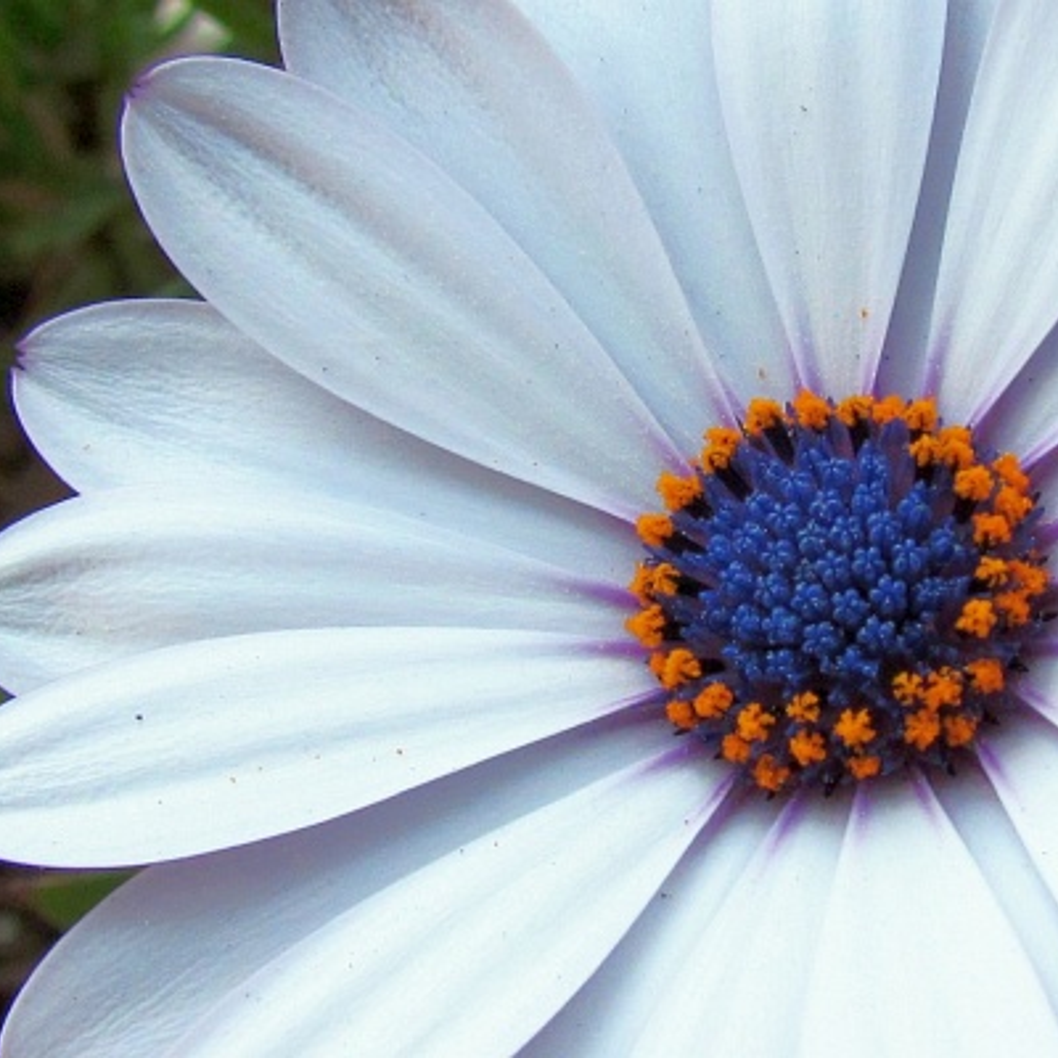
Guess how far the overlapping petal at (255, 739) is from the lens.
11.1 centimetres
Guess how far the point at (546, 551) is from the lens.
11.9 centimetres
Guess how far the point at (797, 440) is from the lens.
11.9 centimetres
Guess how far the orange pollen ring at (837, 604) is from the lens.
11.6 centimetres
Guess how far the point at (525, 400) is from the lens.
11.7 centimetres
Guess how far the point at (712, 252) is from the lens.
11.8 centimetres
